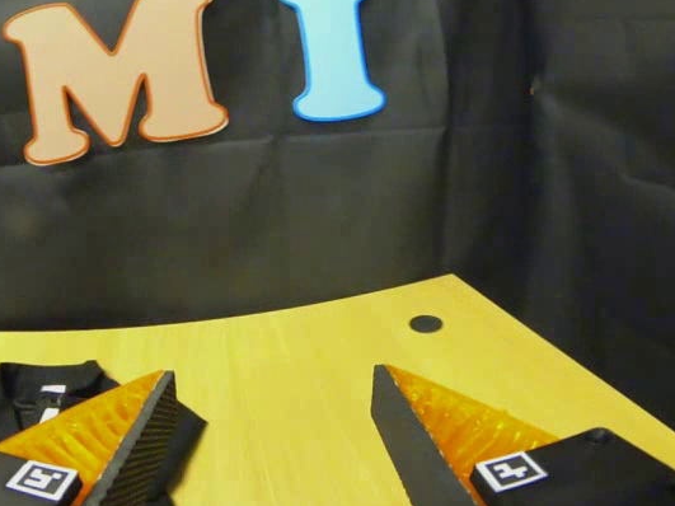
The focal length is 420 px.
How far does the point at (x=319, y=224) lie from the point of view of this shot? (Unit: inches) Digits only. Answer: 29.9
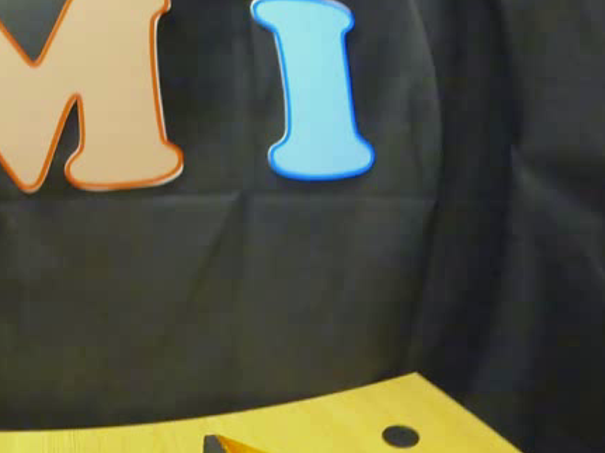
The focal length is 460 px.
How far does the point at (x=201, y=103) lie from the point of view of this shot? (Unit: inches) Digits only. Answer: 22.3
